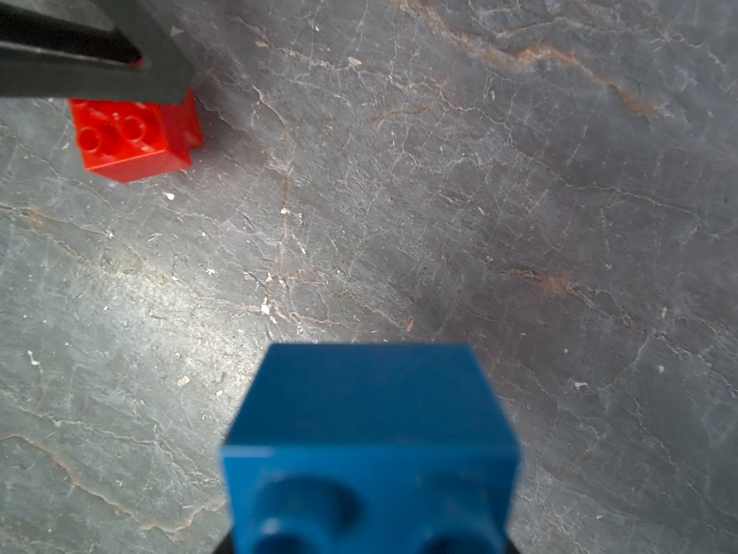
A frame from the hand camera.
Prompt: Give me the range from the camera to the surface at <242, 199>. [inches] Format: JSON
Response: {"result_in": 6.2}

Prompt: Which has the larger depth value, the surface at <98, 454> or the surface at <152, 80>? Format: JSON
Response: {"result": "surface at <98, 454>"}

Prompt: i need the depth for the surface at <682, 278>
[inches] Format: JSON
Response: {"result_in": 6.9}

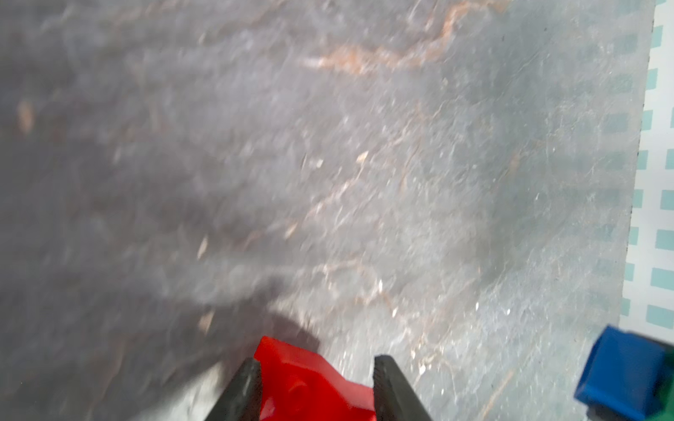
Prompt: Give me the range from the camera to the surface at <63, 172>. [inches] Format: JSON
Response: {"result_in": 2.8}

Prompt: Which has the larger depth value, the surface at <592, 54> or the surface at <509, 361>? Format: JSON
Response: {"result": "surface at <592, 54>"}

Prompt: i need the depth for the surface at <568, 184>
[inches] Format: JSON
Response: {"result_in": 12.1}

